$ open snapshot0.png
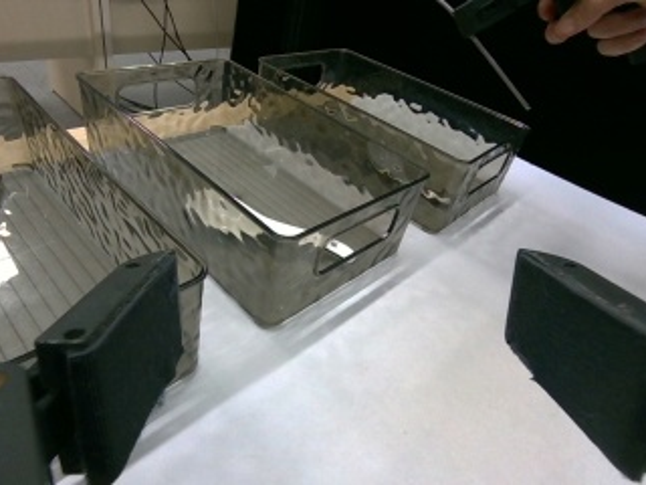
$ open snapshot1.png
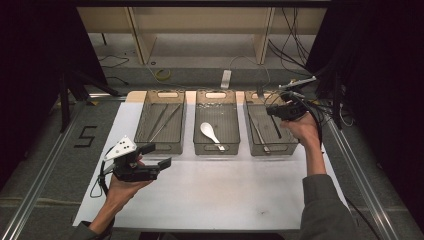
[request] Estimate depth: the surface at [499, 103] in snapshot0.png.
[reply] Around 97.1 cm
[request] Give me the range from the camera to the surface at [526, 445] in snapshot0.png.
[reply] Around 25.1 cm
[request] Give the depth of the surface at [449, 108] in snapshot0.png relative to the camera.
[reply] Around 51.0 cm
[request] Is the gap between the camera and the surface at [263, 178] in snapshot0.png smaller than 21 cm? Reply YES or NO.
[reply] NO
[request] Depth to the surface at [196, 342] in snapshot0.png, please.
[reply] Around 23.4 cm
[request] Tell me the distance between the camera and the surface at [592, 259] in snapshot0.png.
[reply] Around 42.5 cm
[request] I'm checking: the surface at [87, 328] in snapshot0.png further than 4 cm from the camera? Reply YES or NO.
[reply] YES
